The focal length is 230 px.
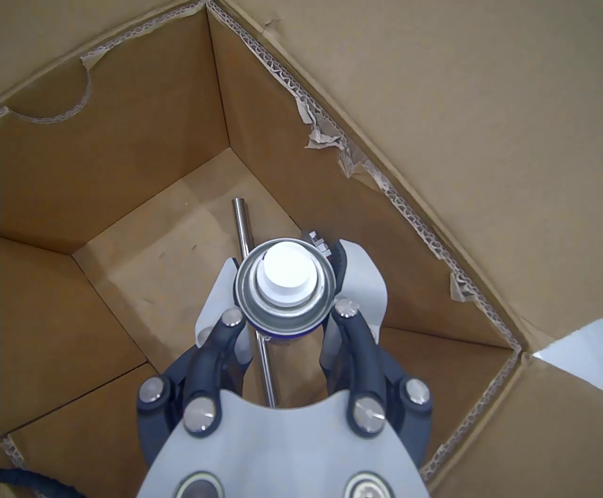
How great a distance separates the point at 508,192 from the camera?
0.10 m

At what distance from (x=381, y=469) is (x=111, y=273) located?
10.97 inches

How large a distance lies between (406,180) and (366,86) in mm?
52

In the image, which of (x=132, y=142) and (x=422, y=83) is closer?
(x=422, y=83)

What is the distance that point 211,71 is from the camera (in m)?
0.17

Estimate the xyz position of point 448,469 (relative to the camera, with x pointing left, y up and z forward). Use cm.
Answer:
(-8.1, -11.3, 11.1)

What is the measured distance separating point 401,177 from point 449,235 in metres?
0.04

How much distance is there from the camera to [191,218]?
255mm

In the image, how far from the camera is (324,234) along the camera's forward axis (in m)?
0.22

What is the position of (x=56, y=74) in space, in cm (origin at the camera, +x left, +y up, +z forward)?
(12.5, 9.4, 10.6)

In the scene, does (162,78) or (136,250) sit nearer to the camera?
(162,78)

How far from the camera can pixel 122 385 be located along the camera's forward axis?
0.19 meters

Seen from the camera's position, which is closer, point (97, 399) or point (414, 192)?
point (414, 192)

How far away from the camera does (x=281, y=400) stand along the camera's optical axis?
0.24m

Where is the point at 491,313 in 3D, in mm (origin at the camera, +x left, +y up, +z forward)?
(-107, -34, 119)

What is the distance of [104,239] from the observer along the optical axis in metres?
0.24

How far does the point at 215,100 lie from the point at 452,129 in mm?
186

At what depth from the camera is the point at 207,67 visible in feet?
0.52

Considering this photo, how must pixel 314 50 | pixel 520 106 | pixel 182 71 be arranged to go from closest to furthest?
1. pixel 520 106
2. pixel 314 50
3. pixel 182 71

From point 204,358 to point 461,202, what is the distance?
126 mm

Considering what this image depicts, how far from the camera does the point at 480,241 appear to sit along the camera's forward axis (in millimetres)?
107

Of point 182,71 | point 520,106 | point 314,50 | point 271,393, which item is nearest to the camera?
point 520,106

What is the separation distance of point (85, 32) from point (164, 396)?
17.6 centimetres
